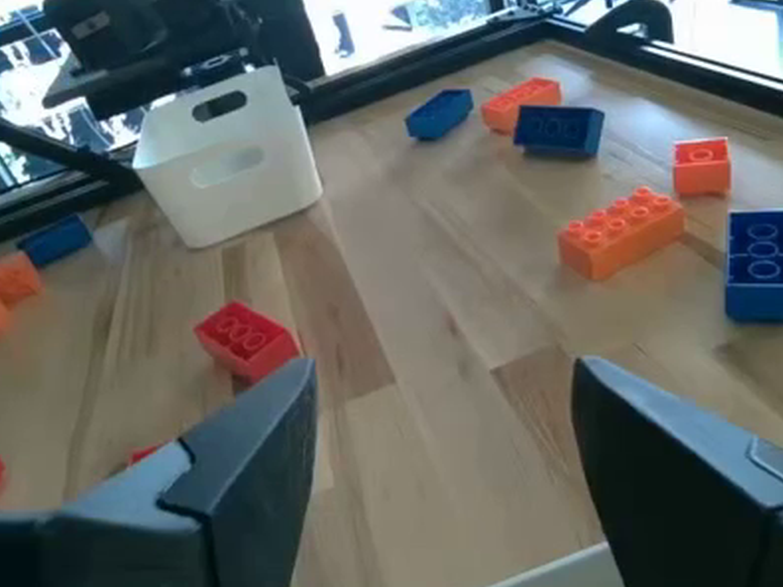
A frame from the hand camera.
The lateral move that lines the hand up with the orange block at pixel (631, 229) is 12 centimeters right.
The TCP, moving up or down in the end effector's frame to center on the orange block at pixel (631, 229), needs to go 5 centimeters down.
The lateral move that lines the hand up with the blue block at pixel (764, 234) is 17 centimeters right.
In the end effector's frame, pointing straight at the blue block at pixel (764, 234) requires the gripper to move down.
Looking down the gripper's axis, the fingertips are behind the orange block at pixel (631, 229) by 25 centimeters.
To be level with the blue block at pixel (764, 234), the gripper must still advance 21 centimeters.
